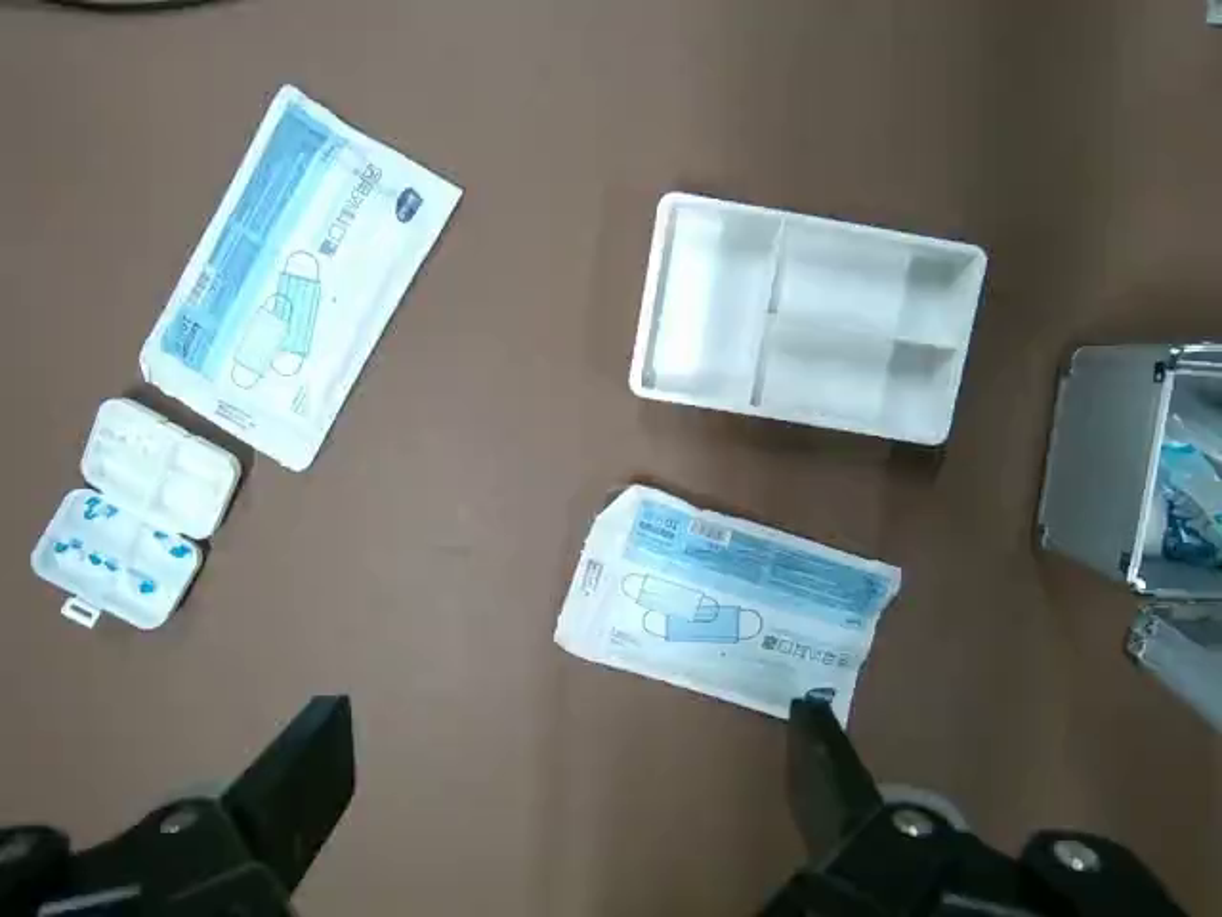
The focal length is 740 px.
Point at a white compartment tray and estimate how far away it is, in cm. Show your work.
Pixel: (787, 316)
Opposite edges: (645, 292), (966, 349)
Span in pixels = √((966 − 645)² + (349 − 292)²) = 326 px
Actual span ≈ 23.6 cm
Depth = focal length × actual span ÷ span in pixels = 740 × 23.6 ÷ 326 = 53.6 cm
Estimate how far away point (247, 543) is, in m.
0.579
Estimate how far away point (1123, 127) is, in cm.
54.0
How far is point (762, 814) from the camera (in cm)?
60.9
